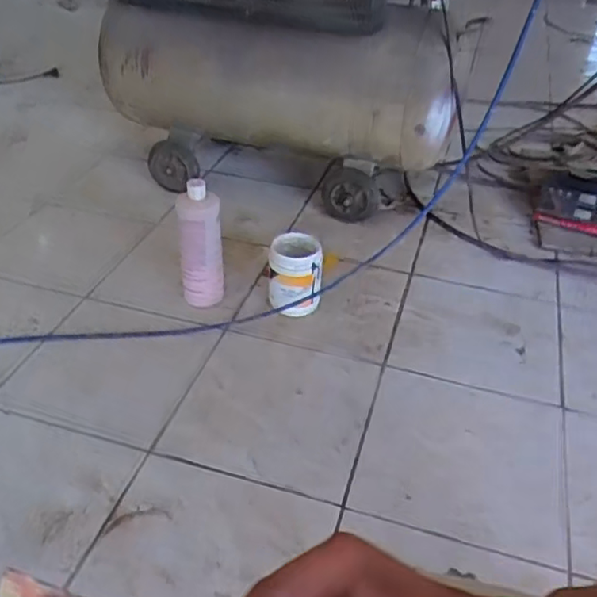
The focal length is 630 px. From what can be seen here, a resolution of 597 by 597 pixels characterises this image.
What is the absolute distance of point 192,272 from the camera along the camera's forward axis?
4.218ft

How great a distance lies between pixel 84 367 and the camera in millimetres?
1127

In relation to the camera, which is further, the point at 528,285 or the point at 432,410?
the point at 528,285

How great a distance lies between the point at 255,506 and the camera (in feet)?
2.993

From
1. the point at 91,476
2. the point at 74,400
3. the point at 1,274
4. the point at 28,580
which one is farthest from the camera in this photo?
the point at 1,274

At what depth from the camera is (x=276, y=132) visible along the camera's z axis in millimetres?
1736

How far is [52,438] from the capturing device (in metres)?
1.018

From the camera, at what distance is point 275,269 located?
4.055ft

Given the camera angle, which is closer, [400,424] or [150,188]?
[400,424]

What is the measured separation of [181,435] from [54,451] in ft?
0.655

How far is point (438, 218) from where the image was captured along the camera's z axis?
1641mm

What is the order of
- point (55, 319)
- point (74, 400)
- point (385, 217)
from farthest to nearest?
1. point (385, 217)
2. point (55, 319)
3. point (74, 400)

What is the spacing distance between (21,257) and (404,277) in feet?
2.881

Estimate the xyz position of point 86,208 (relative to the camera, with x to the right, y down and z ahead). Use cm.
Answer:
(-57.7, -24.5, 169.6)

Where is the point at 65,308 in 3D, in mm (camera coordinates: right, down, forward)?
(-486, 20, 1307)

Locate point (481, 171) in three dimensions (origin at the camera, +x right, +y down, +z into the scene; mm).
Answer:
(580, -402, 1984)

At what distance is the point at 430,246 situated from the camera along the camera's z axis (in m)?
1.565

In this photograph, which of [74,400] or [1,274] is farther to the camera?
[1,274]

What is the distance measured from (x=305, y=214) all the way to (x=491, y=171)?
0.638 m

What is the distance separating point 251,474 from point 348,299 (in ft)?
1.626

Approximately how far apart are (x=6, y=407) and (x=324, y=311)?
2.014ft

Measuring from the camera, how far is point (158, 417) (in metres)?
1.042

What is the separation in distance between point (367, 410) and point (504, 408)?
23.8cm
